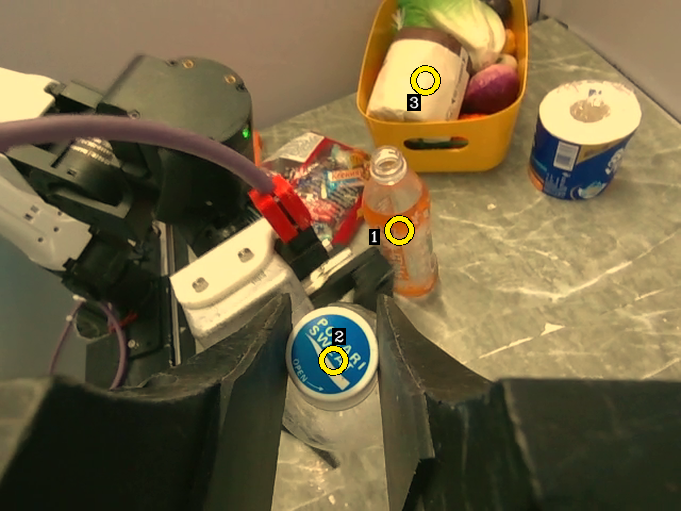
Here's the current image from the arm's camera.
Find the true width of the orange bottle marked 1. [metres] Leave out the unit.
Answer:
0.058
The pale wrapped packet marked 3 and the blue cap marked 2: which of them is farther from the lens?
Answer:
pale wrapped packet
